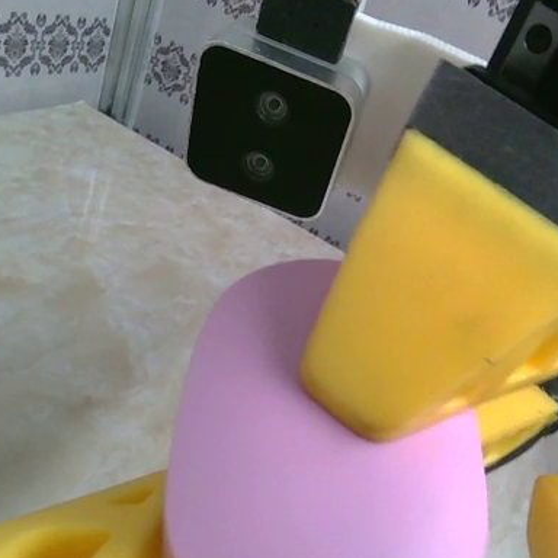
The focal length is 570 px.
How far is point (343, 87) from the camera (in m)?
0.142
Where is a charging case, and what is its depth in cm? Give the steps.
Position in the image: (318, 477)
Edges: (172, 447), (480, 447)
Span in the image = 480 - 172 = 308 px
Physical span ≈ 4.2 cm
Distance = focal length · physical span / span in the image = 570 · 4.2 / 308 = 7.8 cm
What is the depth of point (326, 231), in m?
0.777
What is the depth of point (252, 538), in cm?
6.6
